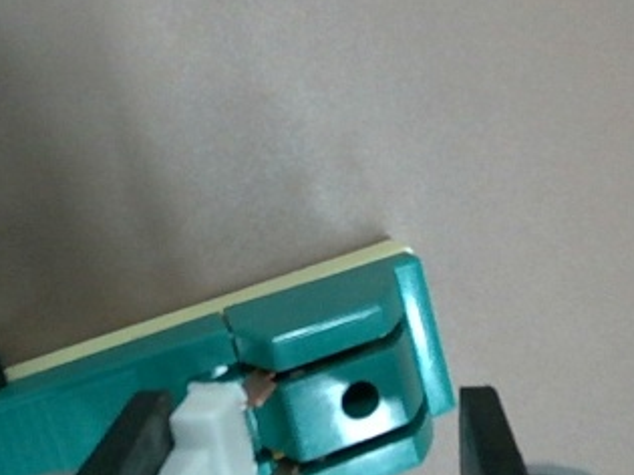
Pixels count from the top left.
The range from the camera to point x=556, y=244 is 9 inches.
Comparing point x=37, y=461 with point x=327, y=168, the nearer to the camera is point x=37, y=461.
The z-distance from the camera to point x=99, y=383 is 7 inches.
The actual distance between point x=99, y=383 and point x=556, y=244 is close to 5 inches.
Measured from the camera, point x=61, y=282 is 8 inches away.
